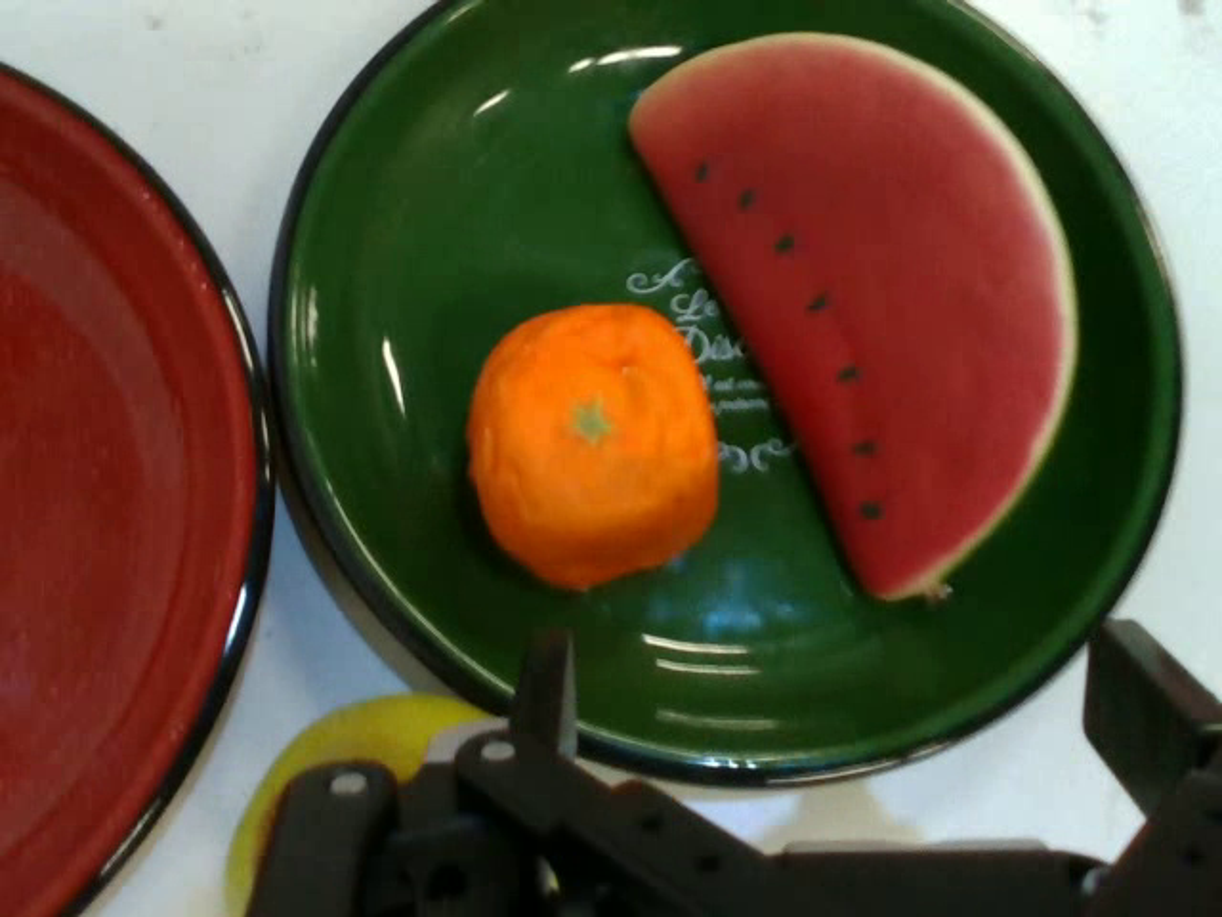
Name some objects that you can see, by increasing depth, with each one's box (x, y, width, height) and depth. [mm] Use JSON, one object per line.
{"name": "yellow fruit", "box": [225, 695, 264, 222], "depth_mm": 233}
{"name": "orange fruit", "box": [468, 304, 250, 284], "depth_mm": 250}
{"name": "red watermelon slice", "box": [630, 34, 447, 564], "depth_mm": 281}
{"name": "red plate", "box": [0, 69, 273, 848], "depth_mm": 285}
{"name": "green plate", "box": [269, 0, 911, 783], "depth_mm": 312}

